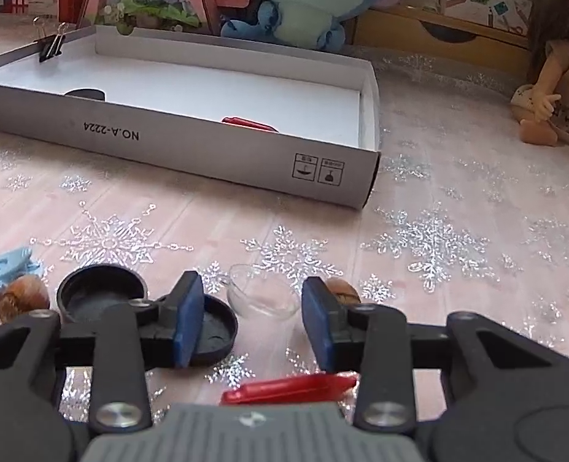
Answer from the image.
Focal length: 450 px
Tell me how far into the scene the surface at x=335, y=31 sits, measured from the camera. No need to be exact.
Somewhere near 45 cm.
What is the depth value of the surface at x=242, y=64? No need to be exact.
That's 44 cm.
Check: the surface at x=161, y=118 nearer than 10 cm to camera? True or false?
false
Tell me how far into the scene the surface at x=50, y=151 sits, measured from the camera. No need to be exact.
It's about 26 cm away.
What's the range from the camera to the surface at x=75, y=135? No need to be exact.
Roughly 26 cm from the viewpoint.
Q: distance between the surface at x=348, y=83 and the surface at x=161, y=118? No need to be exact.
Somewhere around 25 cm.
